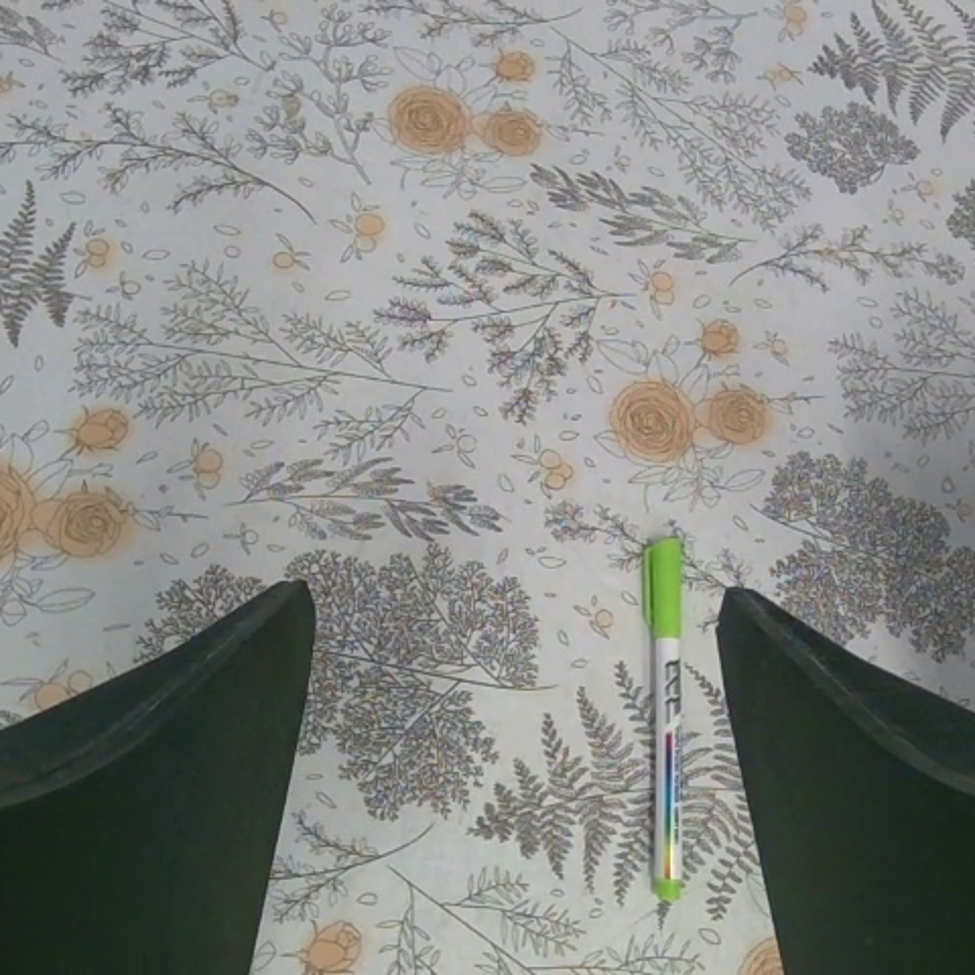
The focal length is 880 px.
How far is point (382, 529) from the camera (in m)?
0.360
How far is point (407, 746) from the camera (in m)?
0.338
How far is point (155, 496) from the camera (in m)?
0.349
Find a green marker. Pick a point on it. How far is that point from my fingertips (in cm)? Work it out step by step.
Where the fingertips would meet: pixel (519, 607), depth ≈ 14.9 cm
Green marker: pixel (663, 563), depth ≈ 36.7 cm
Ahead = object depth - fingertip depth = 36.7 - 14.9 = 21.8 cm
Right of the fingertips ≈ 5.7 cm
Down from the fingertips ≈ 0.9 cm
Total distance = sqrt(ahead^2 + right^2 + down^2) = sqrt(21.8^2 + 5.7^2 + 0.9^2) = 22.6 cm
